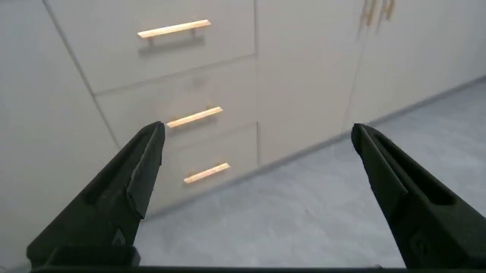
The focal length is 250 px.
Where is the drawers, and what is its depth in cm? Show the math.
Location: (174, 69)
Edge pixels: (72, 45), (254, 45)
Span in pixels = 254 − 72 = 182 px
True span ≈ 40.8 cm
Depth = focal length × true span ÷ span in pixels = 250 × 40.8 ÷ 182 = 56.0 cm
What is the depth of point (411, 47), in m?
1.01
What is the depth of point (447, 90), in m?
1.37
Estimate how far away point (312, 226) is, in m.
0.85
